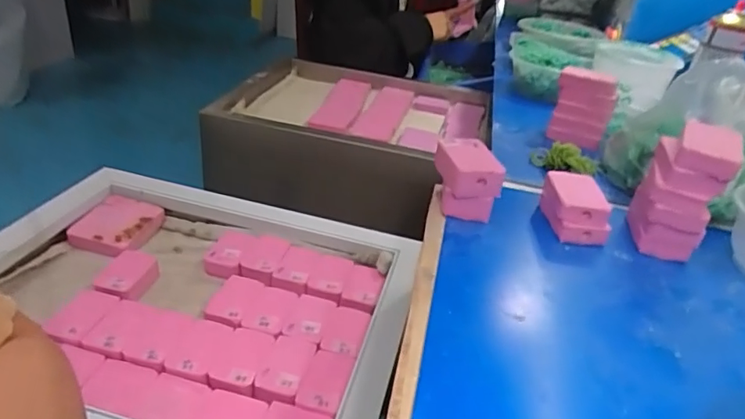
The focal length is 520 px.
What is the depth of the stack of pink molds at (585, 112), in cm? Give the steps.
Opposite edges: (592, 70), (574, 144)
Physical span ≈ 10.2 cm
Span in the image = √((592 − 574)² + (144 − 70)²) = 76 px
Depth = focal length × physical span ÷ span in the image = 520 × 10.2 ÷ 76 = 69.8 cm
